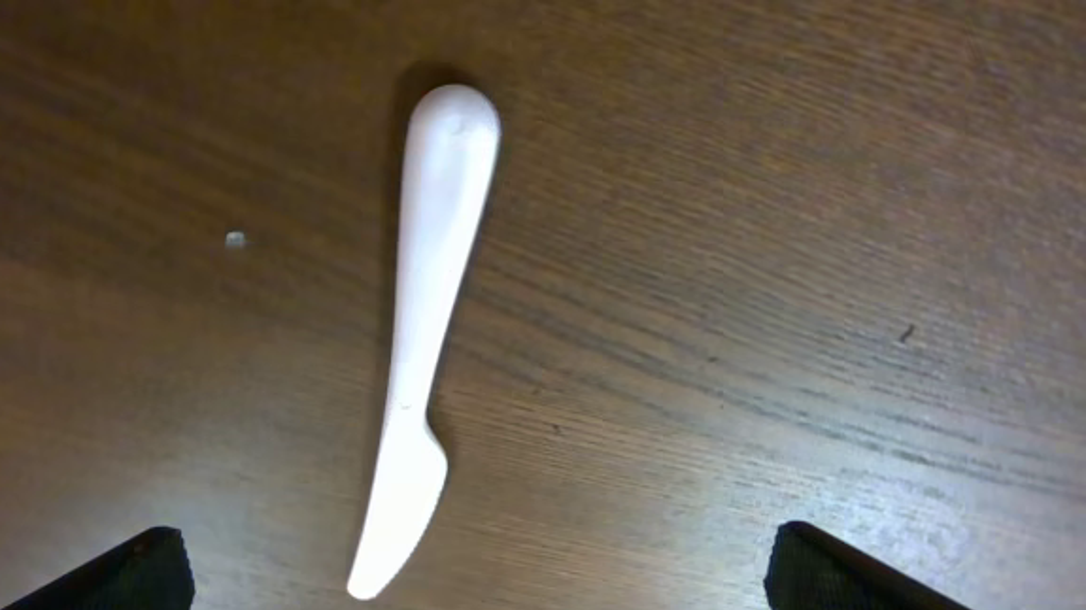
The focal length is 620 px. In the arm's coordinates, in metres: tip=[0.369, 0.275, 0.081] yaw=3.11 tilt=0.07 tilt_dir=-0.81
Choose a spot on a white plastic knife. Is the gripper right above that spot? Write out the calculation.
White plastic knife: pixel (412, 378)
Going straight down, the gripper lands at: (497, 334)
Error right in the image ~ -0.025 m
Error up in the image ~ -0.013 m
Image right, in the arm's axes = (cos(yaw), sin(yaw)) = (cos(3.11), sin(3.11)) = (-1.000, 0.032)
Image up, in the arm's axes = (-sin(yaw), cos(yaw)) = (-0.032, -1.000)
Move = error right * image right + error up * image up = -0.025 * (-1.000, 0.032) + (-0.013) * (-0.032, -1.000) = (0.025, 0.012) m
Goal = tip + move = (0.369, 0.275) + (0.025, 0.012) = (0.394, 0.287) m
Distance to move = sqrt(0.025**2 + 0.012**2) = 0.028 m
Lined up (within 0.02 m)? 0.028 >= 0.02, so no
